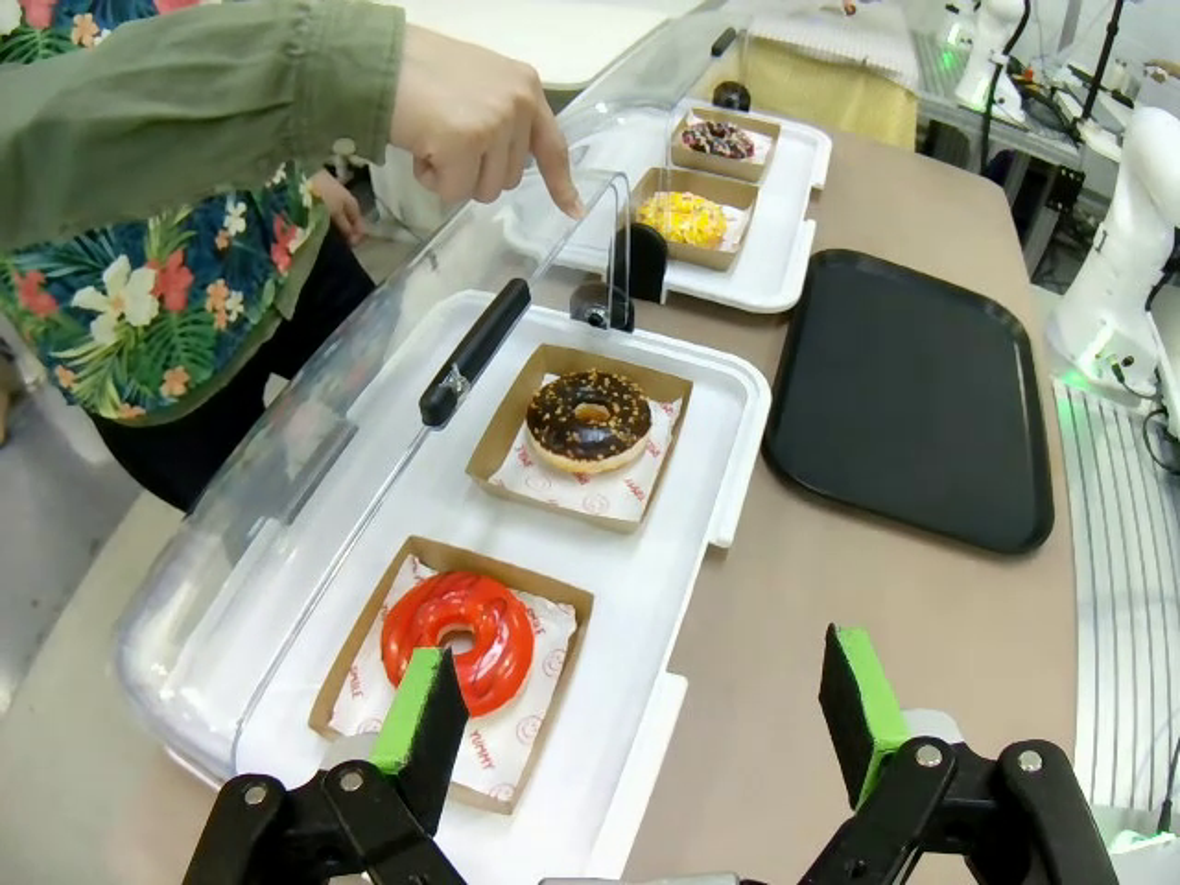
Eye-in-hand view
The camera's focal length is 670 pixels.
the crumb-topped chocolate donut at pixel (x=587, y=423) width (real) = 91 mm
the red donut at pixel (x=448, y=603) vs the cardboard holder at pixel (x=550, y=360) closest = the red donut
measured distance the cardboard holder at pixel (x=550, y=360) to the red donut at pixel (x=448, y=603) = 233 mm
